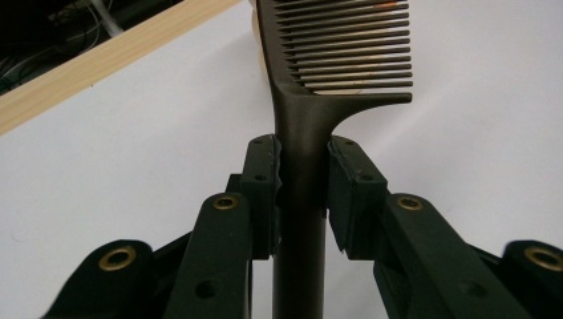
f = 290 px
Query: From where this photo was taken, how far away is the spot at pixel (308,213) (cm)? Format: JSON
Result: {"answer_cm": 9.9}
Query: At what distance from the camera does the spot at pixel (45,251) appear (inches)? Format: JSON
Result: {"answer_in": 7.7}
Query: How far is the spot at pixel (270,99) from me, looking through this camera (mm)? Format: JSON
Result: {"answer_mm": 246}
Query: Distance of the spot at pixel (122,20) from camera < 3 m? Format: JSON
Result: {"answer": true}
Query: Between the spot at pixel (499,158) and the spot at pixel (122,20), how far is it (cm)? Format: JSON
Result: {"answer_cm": 183.7}
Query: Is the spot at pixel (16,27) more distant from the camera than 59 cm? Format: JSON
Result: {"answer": true}
